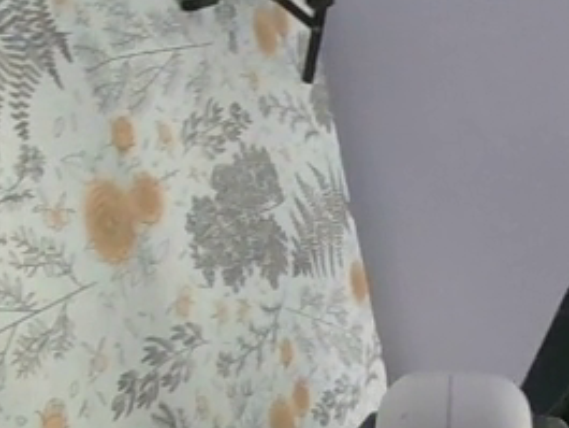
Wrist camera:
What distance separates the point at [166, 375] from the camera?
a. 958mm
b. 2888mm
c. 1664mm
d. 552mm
d
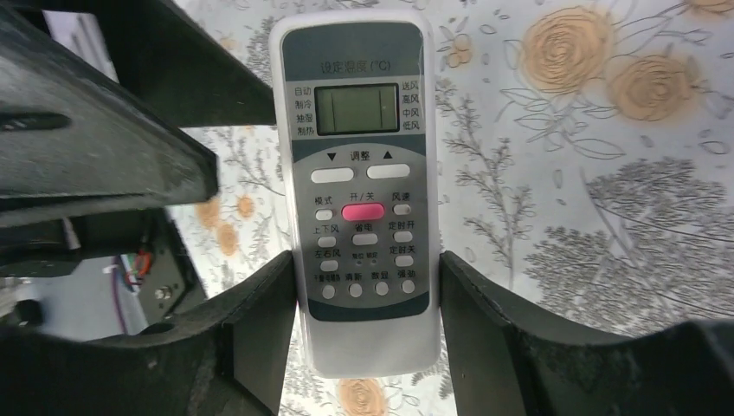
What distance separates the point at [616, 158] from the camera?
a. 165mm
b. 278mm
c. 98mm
a
